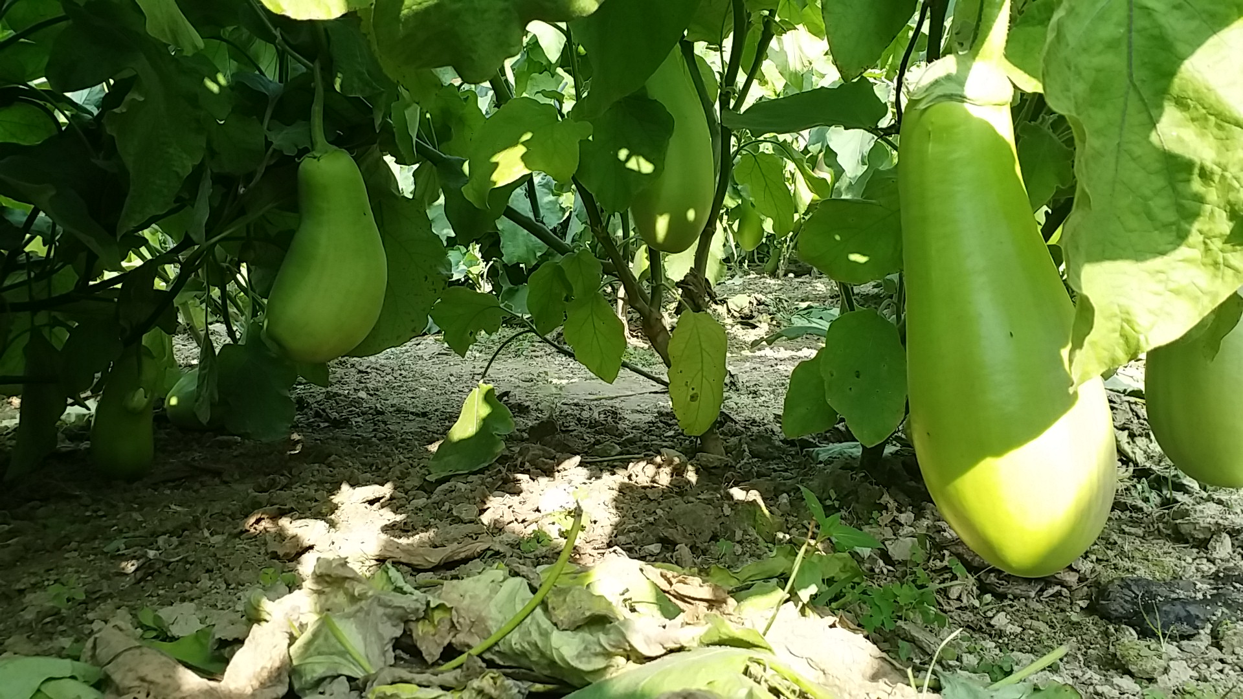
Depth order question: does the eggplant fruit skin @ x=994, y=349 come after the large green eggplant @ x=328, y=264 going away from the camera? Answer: No.
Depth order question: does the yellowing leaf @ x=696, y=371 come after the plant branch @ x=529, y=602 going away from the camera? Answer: Yes.
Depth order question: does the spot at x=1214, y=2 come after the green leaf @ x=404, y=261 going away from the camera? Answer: No.
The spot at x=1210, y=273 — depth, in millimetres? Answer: About 356 mm.
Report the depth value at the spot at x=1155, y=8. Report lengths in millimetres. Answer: About 359 mm.
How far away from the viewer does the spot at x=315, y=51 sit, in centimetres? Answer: About 80.4 cm.
